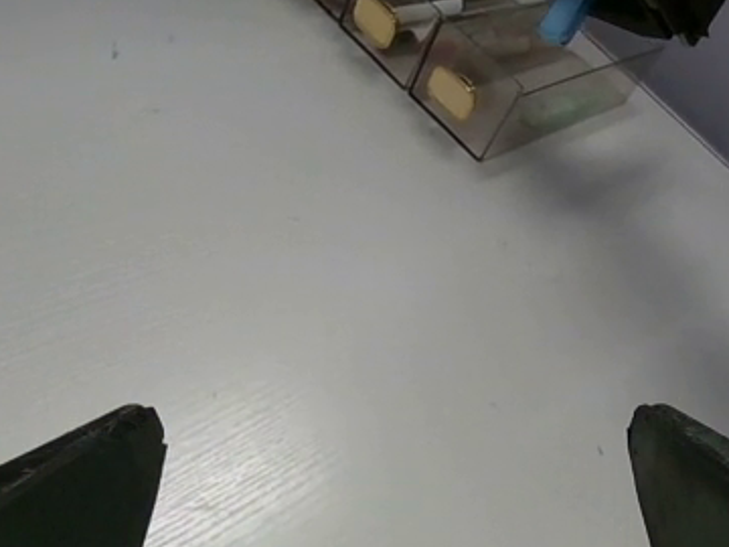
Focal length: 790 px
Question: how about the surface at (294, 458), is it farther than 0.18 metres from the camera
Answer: yep

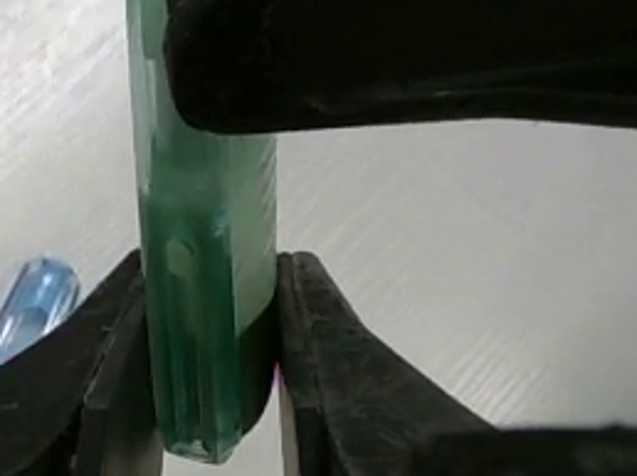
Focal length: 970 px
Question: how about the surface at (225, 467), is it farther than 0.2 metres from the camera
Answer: yep

